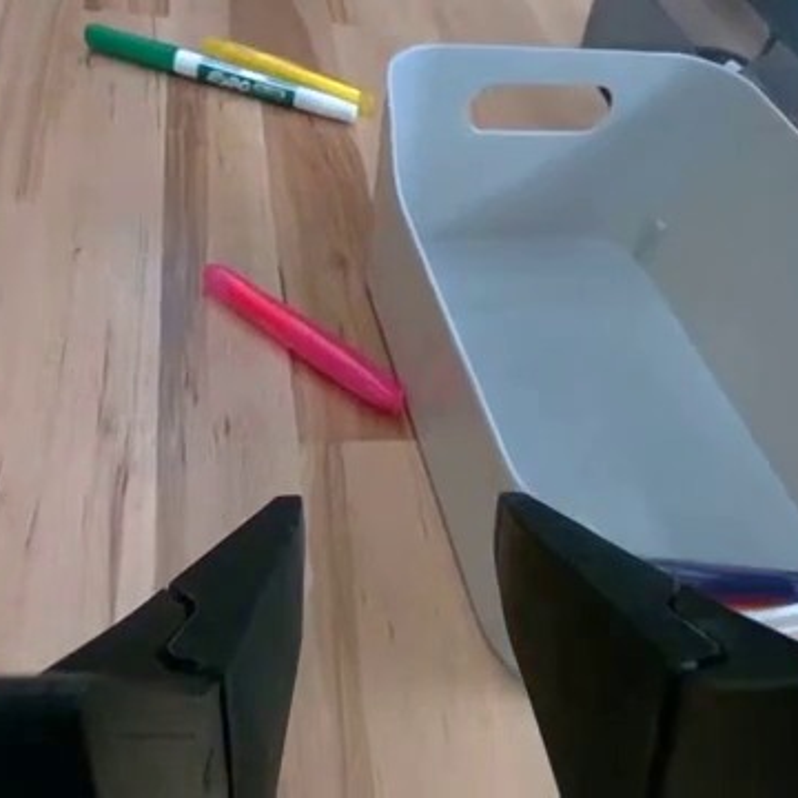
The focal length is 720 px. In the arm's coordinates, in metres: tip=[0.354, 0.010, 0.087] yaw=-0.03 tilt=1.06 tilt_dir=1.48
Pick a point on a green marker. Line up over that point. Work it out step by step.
Green marker: at (127, 45)
Going straight down, the gripper lands at: (341, 711)
Error right in the image ≈ -0.107 m
Error up in the image ≈ 0.296 m
Image right, in the arm's axes = (cos(yaw), sin(yaw)) = (cos(-0.03), sin(-0.03)) = (1.000, -0.030)
Image up, in the arm's axes = (-sin(yaw), cos(yaw)) = (0.030, 1.000)
Move = error right * image right + error up * image up = -0.107 * (1.000, -0.030) + 0.296 * (0.030, 1.000) = (-0.098, 0.299) m
New position = tip + move = (0.354, 0.010) + (-0.098, 0.299) = (0.256, 0.309) m
Length of the move = sqrt((-0.098)^2 + 0.299^2) = 0.315 m
Lined up already (within 0.02 m)? 0.315 >= 0.02, so no
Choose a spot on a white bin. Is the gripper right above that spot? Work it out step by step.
White bin: at (692, 362)
Going straight down, the gripper lands at: (341, 711)
Error right in the image ≈ 0.138 m
Error up in the image ≈ 0.133 m
Image right, in the arm's axes = (cos(yaw), sin(yaw)) = (cos(-0.03), sin(-0.03)) = (1.000, -0.030)
Image up, in the arm's axes = (-sin(yaw), cos(yaw)) = (0.030, 1.000)
Move = error right * image right + error up * image up = 0.138 * (1.000, -0.030) + 0.133 * (0.030, 1.000) = (0.142, 0.129) m
New position = tip + move = (0.354, 0.010) + (0.142, 0.129) = (0.496, 0.139) m
Length of the move = sqrt(0.142^2 + 0.129^2) = 0.192 m
Lined up (within 0.02 m)? 0.192 >= 0.02, so no
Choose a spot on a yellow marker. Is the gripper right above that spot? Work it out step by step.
Yellow marker: at (220, 47)
Going straight down, the gripper lands at: (341, 711)
Error right in the image ≈ -0.062 m
Error up in the image ≈ 0.302 m
Image right, in the arm's axes = (cos(yaw), sin(yaw)) = (cos(-0.03), sin(-0.03)) = (1.000, -0.030)
Image up, in the arm's axes = (-sin(yaw), cos(yaw)) = (0.030, 1.000)
Move = error right * image right + error up * image up = -0.062 * (1.000, -0.030) + 0.302 * (0.030, 1.000) = (-0.053, 0.304) m
New position = tip + move = (0.354, 0.010) + (-0.053, 0.304) = (0.301, 0.314) m
Length of the move = sqrt((-0.053)^2 + 0.304^2) = 0.309 m
Lined up (within 0.02 m)? 0.309 >= 0.02, so no
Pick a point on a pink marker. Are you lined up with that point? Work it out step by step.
Pink marker: at (289, 329)
Going straight down, the gripper lands at: (341, 711)
Error right in the image ≈ -0.020 m
Error up in the image ≈ 0.122 m
Image right, in the arm's axes = (cos(yaw), sin(yaw)) = (cos(-0.03), sin(-0.03)) = (1.000, -0.030)
Image up, in the arm's axes = (-sin(yaw), cos(yaw)) = (0.030, 1.000)
Move = error right * image right + error up * image up = -0.020 * (1.000, -0.030) + 0.122 * (0.030, 1.000) = (-0.016, 0.123) m
New position = tip + move = (0.354, 0.010) + (-0.016, 0.123) = (0.338, 0.133) m
Length of the move = sqrt((-0.016)^2 + 0.123^2) = 0.124 m
Lined up (within 0.02 m)? 0.124 >= 0.02, so no
